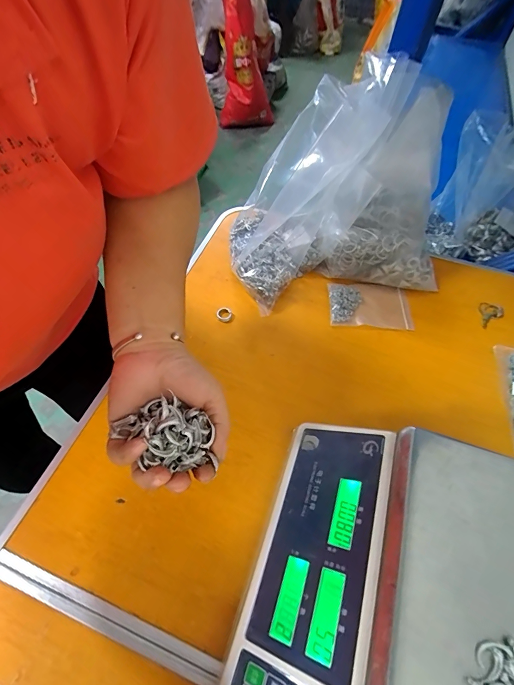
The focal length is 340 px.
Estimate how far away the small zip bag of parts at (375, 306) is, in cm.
50.3
